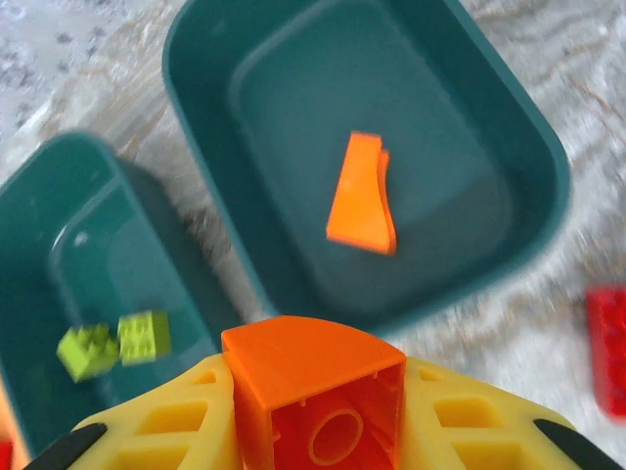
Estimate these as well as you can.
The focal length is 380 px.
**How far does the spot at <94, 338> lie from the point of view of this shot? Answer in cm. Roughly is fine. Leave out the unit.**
30

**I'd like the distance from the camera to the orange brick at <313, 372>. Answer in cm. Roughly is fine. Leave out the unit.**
7

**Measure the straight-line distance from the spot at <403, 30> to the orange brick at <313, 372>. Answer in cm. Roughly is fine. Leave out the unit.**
25

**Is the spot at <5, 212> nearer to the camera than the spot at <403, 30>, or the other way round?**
spot at <403, 30>

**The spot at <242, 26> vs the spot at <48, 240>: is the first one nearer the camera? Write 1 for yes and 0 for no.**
1

